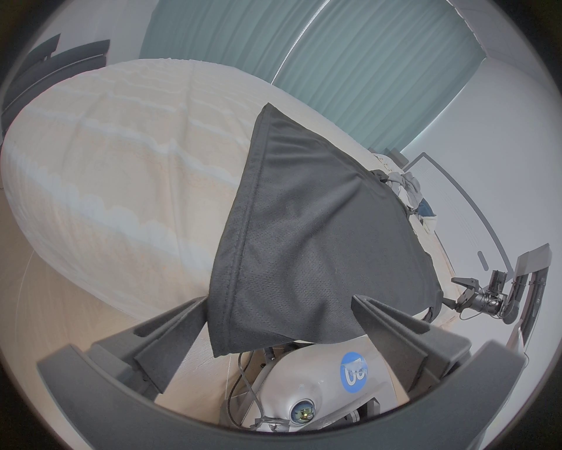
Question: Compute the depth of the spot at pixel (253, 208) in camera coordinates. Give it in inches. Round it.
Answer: 5

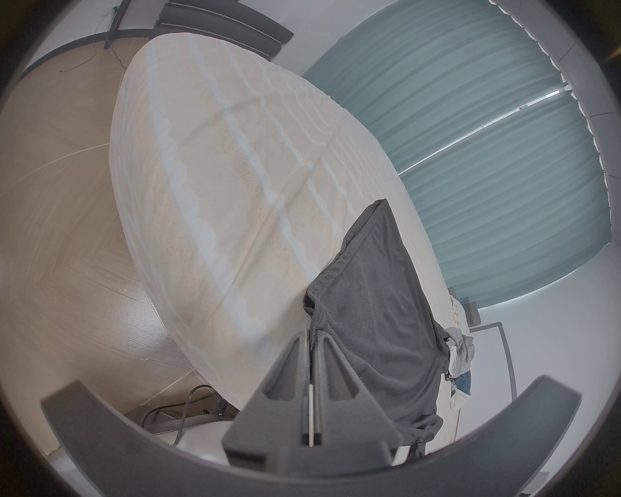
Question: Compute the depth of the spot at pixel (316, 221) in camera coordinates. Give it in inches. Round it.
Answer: 8

